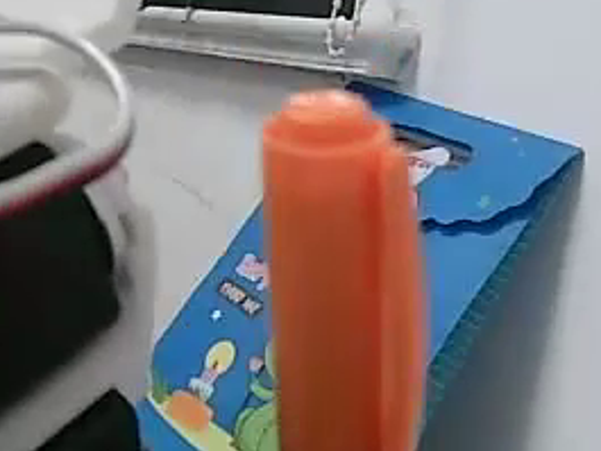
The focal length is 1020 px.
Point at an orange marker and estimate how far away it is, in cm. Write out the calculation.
Location: (339, 293)
Edge pixels: (269, 299), (427, 289)
Size in the image = sqrt((427 - 269)**2 + (299 - 289)**2) = 158 px
True size ~ 1.8 cm
Depth = focal length * true size / size in the image = 1020 * 1.8 / 158 = 11.6 cm
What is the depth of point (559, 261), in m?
0.55
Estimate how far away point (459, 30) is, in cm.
59.1
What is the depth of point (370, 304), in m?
0.11
